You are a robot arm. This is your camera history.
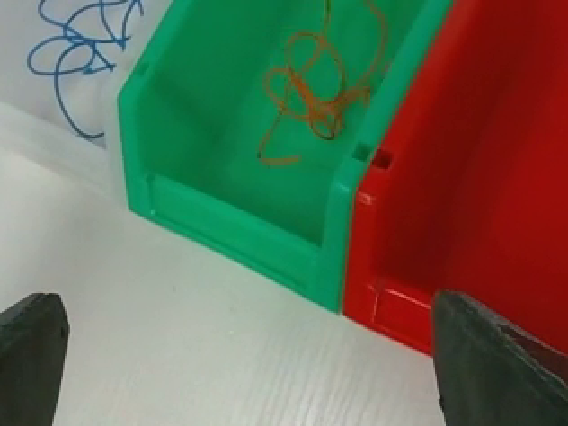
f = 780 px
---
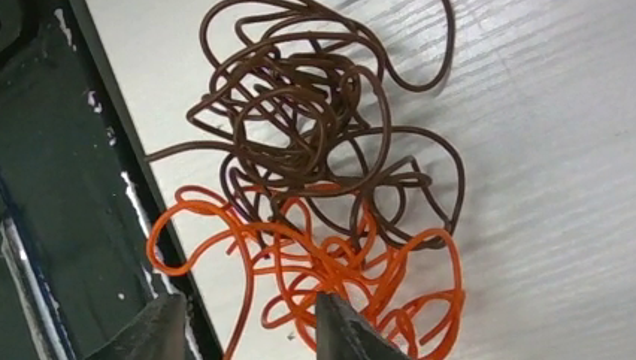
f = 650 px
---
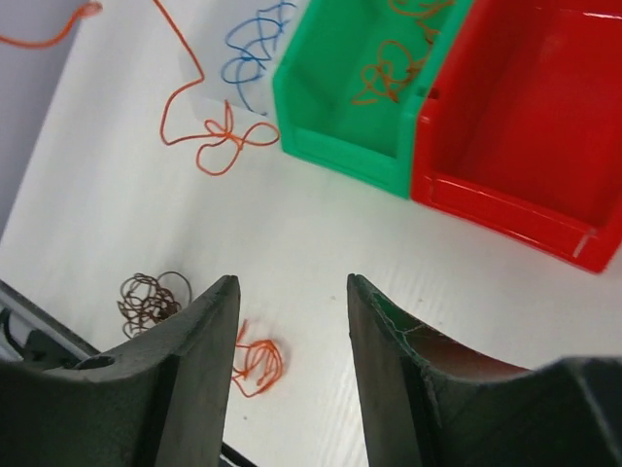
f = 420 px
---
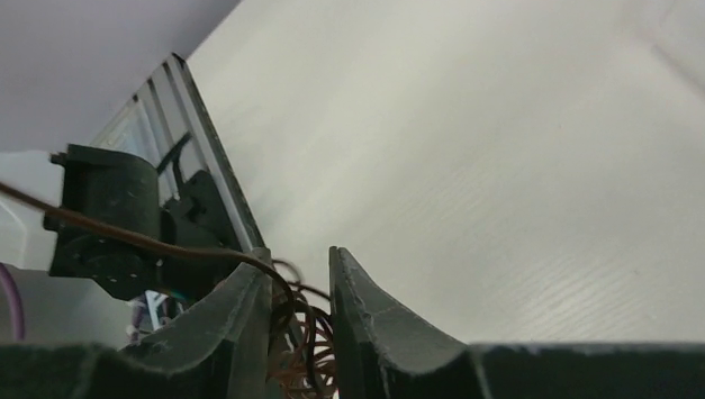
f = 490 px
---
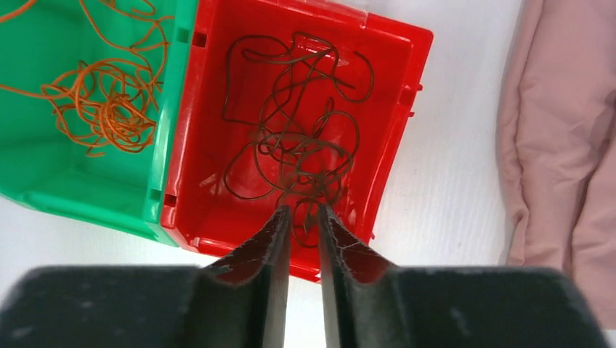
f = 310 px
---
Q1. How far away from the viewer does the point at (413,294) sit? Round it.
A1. Roughly 3 centimeters.

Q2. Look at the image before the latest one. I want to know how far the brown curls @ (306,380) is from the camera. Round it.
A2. Roughly 33 centimeters.

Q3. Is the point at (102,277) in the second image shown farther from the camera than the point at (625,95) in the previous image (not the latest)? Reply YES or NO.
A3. NO.

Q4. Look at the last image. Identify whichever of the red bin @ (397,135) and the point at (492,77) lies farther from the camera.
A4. The point at (492,77).

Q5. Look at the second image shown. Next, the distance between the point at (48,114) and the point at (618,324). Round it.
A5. Roughly 21 centimeters.

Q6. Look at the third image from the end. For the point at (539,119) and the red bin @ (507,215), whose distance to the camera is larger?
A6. The point at (539,119).

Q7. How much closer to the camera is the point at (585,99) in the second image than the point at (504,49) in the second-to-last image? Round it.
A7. 16 centimeters.

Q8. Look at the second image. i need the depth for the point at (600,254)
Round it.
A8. Roughly 18 centimeters.

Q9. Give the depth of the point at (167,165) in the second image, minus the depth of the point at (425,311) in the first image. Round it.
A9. -7 centimeters.

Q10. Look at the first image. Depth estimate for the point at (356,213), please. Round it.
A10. Roughly 29 centimeters.

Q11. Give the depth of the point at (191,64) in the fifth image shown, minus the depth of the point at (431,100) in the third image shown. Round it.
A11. -9 centimeters.

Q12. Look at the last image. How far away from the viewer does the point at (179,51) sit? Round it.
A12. Roughly 16 centimeters.

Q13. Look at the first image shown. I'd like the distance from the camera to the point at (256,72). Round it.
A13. Roughly 40 centimeters.

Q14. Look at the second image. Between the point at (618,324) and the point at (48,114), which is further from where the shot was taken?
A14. The point at (48,114).

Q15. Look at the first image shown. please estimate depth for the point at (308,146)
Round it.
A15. Roughly 39 centimeters.

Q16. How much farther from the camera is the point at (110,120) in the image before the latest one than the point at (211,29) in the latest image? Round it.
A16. 45 centimeters.

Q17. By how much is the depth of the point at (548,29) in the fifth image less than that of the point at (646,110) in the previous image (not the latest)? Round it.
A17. 7 centimeters.

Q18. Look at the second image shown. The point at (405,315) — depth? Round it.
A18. Roughly 20 centimeters.

